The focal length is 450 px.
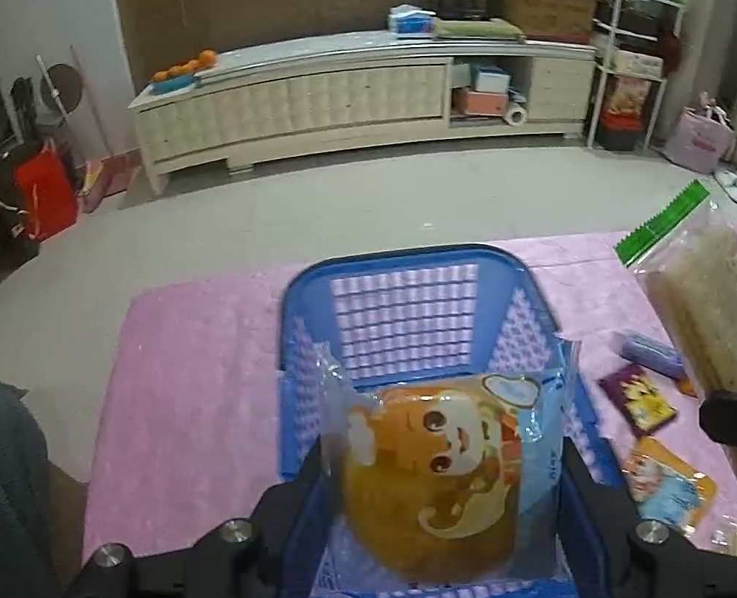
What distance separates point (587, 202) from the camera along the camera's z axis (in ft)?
4.417

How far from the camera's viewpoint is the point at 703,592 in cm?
4.7

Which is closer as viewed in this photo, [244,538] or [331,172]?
[244,538]

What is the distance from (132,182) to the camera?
168.7cm

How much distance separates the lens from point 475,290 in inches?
13.69

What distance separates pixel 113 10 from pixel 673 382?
2.039 metres

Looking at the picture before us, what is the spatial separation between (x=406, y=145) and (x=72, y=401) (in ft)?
4.594

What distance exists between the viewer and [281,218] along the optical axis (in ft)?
4.475

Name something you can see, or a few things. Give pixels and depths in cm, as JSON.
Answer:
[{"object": "pink tablecloth", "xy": [199, 390], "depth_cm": 41.1}, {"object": "orange cartoon bread packet", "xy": [434, 479], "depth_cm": 9.2}, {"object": "cream cabinet", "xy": [361, 104], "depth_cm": 146.9}, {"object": "blue plastic basket", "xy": [405, 302], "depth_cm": 35.2}]

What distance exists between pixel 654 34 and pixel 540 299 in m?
1.698

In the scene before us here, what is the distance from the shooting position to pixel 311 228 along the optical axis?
1319 mm

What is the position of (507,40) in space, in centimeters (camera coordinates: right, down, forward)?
(45.4, -92.8, 136.0)

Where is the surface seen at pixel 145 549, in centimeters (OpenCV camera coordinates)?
(-19.4, 19.8, 29.9)

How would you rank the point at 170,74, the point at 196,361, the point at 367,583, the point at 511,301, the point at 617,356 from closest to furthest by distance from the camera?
the point at 367,583 < the point at 511,301 < the point at 617,356 < the point at 196,361 < the point at 170,74

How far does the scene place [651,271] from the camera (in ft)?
0.418

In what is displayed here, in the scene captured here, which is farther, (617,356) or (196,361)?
(196,361)

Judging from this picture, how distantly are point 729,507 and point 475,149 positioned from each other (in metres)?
1.538

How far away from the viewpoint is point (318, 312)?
1.099 feet
